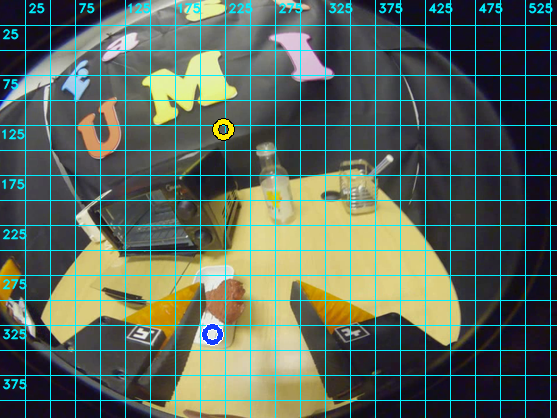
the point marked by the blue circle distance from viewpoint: 8.0 in.
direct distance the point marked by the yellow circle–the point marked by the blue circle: 26.5 in.
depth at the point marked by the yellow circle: 23.2 in.
